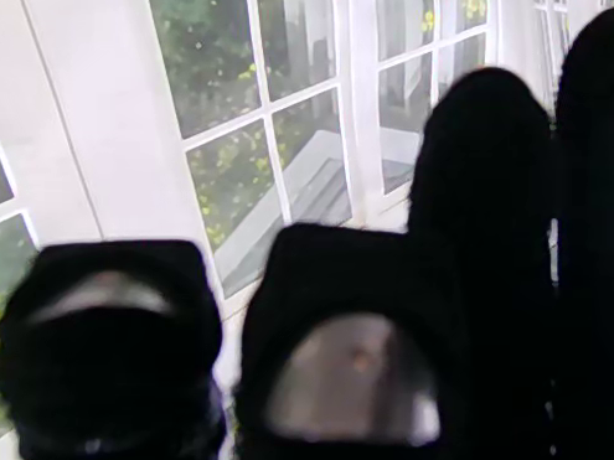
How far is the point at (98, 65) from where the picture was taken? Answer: about 0.502 m
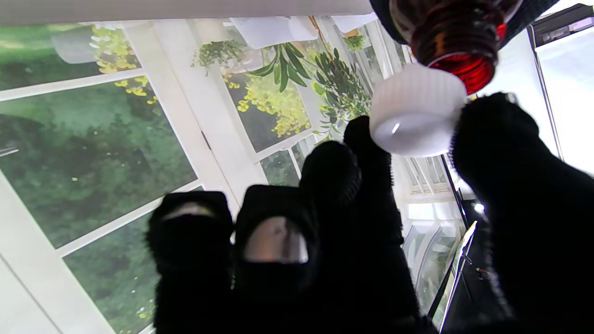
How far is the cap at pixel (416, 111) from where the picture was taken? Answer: about 0.081 m
